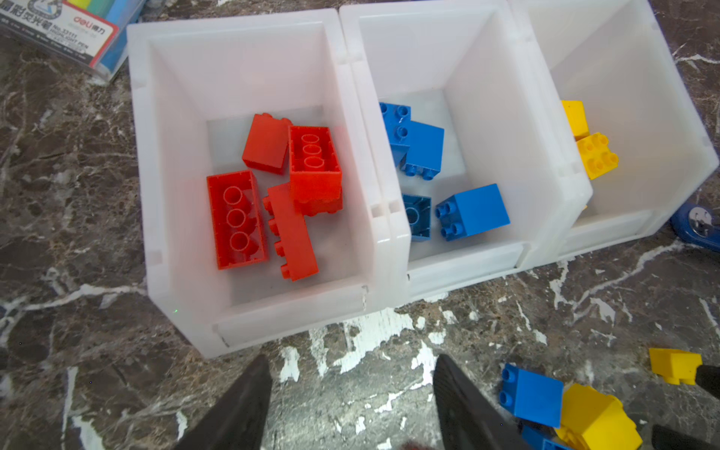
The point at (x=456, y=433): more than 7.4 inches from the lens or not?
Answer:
no
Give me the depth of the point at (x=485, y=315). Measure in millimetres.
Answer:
217 millimetres
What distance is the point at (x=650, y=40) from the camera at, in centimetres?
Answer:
18.9 centimetres
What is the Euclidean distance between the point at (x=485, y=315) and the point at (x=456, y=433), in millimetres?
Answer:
164 millimetres
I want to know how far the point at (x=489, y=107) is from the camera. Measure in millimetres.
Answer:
196 millimetres
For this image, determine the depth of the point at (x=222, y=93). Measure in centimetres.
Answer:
18.9 centimetres
